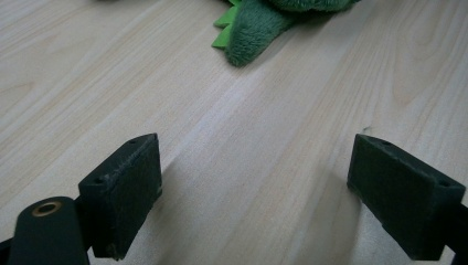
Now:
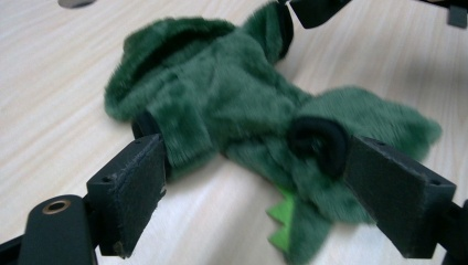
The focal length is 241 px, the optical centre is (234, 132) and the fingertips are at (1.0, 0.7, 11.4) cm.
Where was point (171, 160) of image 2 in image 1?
out of view
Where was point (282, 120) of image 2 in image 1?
out of view
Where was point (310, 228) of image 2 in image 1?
[253, 15]
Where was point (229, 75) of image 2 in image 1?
out of view
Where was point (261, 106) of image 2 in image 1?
out of view
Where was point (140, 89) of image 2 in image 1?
out of view
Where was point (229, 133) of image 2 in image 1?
out of view
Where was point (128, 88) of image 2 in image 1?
out of view
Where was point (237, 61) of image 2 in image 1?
out of view
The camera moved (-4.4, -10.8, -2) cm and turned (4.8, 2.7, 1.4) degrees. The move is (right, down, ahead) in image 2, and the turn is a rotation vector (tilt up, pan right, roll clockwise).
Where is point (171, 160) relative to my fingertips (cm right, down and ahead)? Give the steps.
Same point in image 1: out of view, so can't triangulate
Estimated depth ≈ 15.9 cm
Right of the camera = (x - centre x) × depth / focal length = (171 - 234) × 15.9 / 241 = -4.2 cm
Down from the camera = (y - centre y) × depth / focal length = (160 - 132) × 15.9 / 241 = 1.8 cm
Offset = (right, down, depth) - fingertips = (-4.2, 1.8, 15.9) - (1.0, 0.7, 11.4) = (-5.2, 1.1, 4.5) cm
Between the fingers? no
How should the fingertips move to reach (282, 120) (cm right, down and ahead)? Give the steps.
Same point in image 1: out of view, so can't triangulate
Estimated depth ≈ 16.3 cm
Right of the camera = (x - centre x) × depth / focal length = (282 - 234) × 16.3 / 241 = 3.2 cm
Down from the camera = (y - centre y) × depth / focal length = (120 - 132) × 16.3 / 241 = -0.8 cm
Offset = (right, down, depth) - fingertips = (3.2, -0.8, 16.3) - (1.0, 0.7, 11.4) = (2.2, -1.5, 4.9) cm
Between the fingers? no
